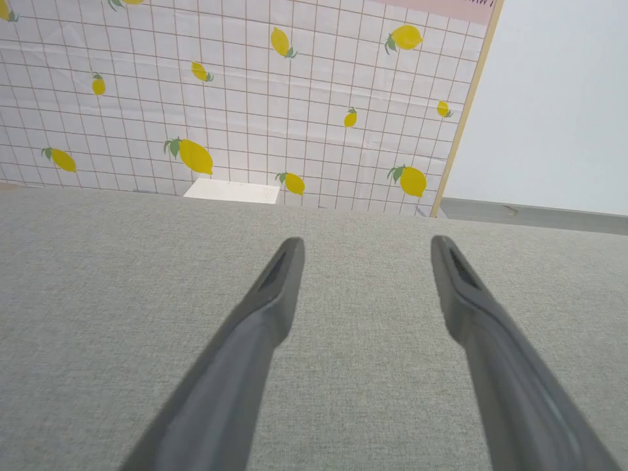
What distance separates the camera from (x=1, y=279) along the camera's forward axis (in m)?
0.267

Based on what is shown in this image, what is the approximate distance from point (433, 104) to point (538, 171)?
56.6cm

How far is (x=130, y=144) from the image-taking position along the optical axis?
863 millimetres

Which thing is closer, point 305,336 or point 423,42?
point 305,336

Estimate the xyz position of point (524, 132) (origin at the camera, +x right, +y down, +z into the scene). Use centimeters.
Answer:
(68.6, -33.9, 96.4)

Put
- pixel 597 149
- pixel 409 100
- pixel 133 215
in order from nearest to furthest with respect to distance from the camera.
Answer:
1. pixel 133 215
2. pixel 409 100
3. pixel 597 149

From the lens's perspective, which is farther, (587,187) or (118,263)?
(587,187)

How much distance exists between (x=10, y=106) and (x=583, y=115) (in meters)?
1.607

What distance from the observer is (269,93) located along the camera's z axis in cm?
77.8

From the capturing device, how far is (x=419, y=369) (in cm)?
21.2

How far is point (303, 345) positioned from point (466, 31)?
2.586 ft

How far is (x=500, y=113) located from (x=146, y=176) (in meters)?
1.054

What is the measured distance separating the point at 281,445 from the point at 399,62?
0.785 metres

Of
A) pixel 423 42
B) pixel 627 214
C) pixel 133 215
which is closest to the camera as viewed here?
pixel 133 215

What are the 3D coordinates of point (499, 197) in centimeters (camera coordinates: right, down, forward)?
(67.5, -14.0, 110.0)

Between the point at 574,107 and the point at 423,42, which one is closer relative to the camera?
the point at 423,42

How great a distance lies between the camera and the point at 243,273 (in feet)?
0.938

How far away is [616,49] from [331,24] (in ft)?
2.859

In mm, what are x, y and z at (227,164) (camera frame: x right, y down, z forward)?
(-226, -190, 884)

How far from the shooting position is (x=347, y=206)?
0.943 m

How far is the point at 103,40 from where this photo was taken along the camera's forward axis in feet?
2.386

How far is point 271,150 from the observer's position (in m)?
0.857

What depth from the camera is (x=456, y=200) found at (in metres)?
1.142
